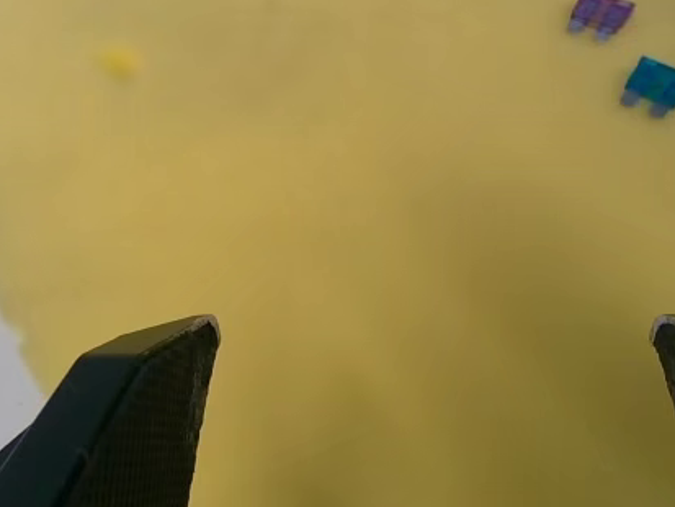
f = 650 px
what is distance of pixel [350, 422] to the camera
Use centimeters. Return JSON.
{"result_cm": 15.0}
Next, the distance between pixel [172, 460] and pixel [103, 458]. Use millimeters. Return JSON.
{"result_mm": 19}
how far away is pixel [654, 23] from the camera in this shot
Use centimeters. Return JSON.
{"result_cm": 22.3}
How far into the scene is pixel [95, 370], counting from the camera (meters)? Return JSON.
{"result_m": 0.073}
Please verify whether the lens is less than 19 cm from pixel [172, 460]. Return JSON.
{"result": true}
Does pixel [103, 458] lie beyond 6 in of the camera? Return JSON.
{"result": false}
